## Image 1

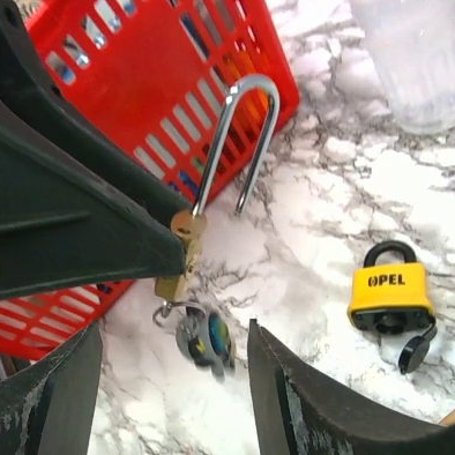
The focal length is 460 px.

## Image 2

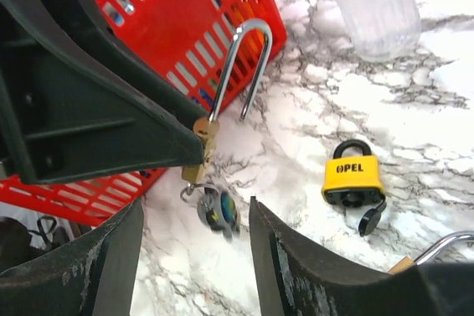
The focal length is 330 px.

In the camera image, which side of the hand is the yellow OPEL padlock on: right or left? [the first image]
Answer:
Right.
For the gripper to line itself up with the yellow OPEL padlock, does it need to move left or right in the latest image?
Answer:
Right.
